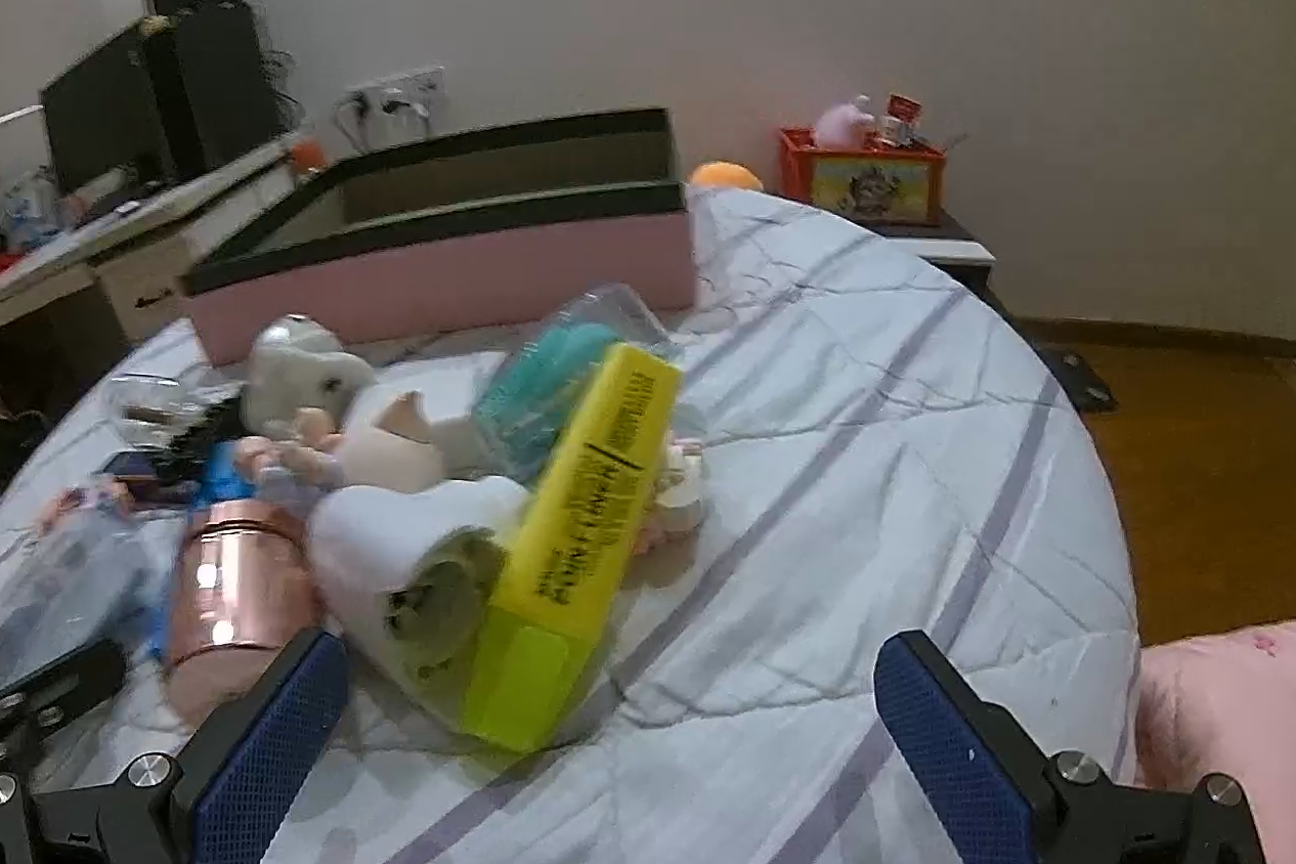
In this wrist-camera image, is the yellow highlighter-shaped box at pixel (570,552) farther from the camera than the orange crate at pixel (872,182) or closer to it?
closer
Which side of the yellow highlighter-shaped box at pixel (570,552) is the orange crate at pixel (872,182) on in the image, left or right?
right
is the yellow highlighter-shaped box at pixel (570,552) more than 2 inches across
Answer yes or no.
no
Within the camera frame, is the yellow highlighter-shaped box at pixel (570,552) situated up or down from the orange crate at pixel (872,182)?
down
